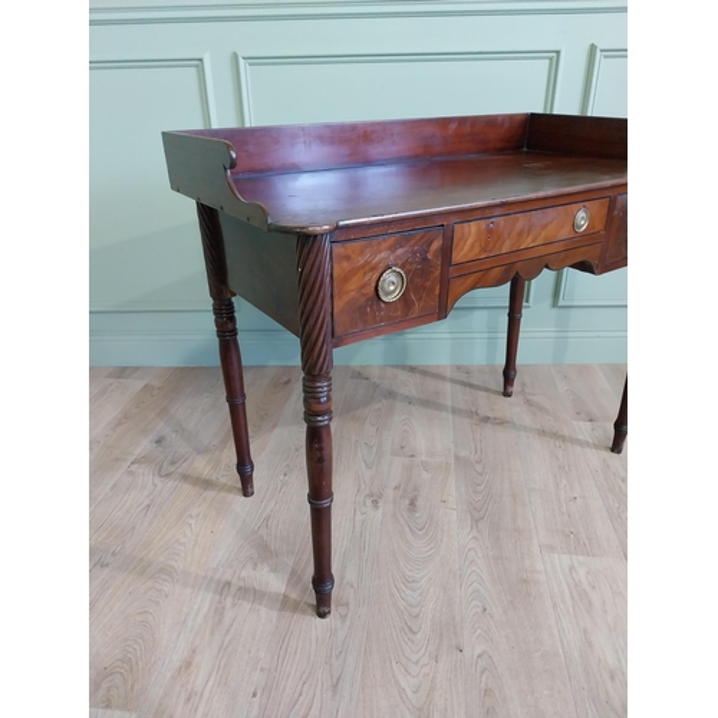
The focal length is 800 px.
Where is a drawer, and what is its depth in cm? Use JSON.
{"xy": [526, 230], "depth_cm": 177.7}
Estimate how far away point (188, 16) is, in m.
2.479
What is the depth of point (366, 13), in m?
2.464
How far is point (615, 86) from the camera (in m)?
2.557
